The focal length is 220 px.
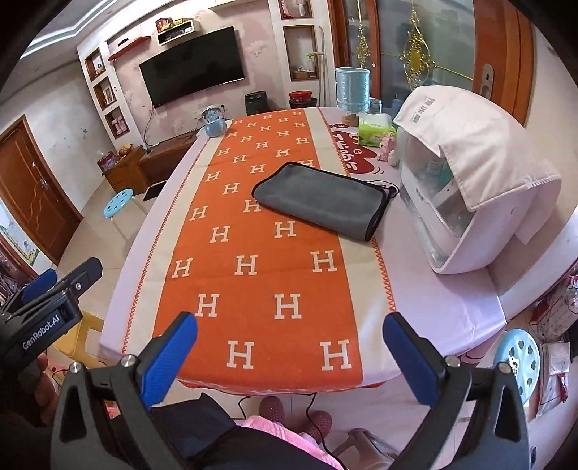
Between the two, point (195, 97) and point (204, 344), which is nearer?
point (204, 344)

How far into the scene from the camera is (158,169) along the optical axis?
212.9 cm

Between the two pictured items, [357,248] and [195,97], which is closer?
[357,248]

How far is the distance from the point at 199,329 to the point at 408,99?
583 millimetres

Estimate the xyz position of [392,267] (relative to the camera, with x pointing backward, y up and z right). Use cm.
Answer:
(-38.2, -3.6, 19.2)

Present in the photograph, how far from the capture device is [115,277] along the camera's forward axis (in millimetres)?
1466

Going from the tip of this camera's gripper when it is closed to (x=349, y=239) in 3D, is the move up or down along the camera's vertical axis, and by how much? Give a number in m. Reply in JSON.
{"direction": "up", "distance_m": 0.056}

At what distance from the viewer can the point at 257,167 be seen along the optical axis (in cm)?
64.8

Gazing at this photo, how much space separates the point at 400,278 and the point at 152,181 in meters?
2.795

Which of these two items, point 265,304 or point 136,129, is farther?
point 136,129

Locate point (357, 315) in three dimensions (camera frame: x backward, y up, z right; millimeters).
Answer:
(-336, -108, 109)

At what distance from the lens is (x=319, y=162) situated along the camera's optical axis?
62.6 cm

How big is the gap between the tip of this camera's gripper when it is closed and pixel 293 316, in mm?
234

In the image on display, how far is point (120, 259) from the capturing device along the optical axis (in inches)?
62.38

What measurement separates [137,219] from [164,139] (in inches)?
43.45

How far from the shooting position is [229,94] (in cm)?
188.4

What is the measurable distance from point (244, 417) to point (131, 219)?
2.143m

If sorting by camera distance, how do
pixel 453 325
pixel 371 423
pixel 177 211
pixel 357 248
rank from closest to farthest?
pixel 453 325
pixel 357 248
pixel 177 211
pixel 371 423

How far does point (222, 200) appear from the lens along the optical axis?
1.864 feet

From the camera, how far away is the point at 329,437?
0.721 m

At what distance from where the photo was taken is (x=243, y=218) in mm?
511

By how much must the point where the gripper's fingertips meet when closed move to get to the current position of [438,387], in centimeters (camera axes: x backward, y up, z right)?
(7.5, -1.3, 5.2)

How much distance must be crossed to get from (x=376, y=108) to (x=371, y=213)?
2.002 feet

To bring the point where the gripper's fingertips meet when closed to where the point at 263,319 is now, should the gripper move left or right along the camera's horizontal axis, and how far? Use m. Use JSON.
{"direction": "left", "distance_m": 0.044}

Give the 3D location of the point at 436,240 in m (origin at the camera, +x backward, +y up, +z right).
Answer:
(-0.311, 0.014, 0.244)

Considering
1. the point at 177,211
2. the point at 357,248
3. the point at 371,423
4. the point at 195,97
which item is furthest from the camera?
the point at 195,97

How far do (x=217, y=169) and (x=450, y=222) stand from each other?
68.0 cm
